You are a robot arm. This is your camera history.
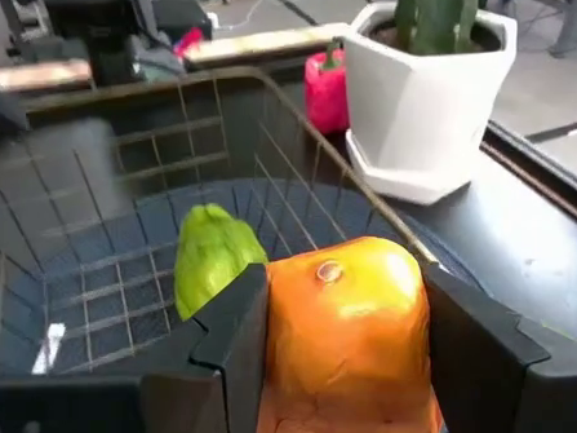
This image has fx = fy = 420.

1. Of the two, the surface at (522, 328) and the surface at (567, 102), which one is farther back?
the surface at (567, 102)
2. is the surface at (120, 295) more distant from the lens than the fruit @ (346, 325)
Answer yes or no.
yes
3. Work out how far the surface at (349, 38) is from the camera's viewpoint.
327 mm
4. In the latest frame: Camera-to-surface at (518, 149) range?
413 mm
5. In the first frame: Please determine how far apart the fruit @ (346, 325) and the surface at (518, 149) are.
409 mm
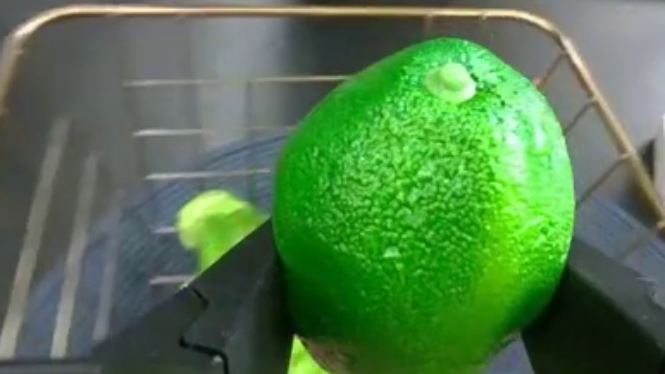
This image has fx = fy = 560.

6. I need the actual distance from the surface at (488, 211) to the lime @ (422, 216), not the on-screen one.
9 mm
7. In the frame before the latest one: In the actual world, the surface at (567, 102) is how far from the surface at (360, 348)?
2797 mm
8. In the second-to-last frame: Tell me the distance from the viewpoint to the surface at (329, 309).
85 mm
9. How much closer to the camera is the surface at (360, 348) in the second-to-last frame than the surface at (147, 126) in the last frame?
260 mm
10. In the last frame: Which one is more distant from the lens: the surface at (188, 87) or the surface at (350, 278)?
the surface at (188, 87)
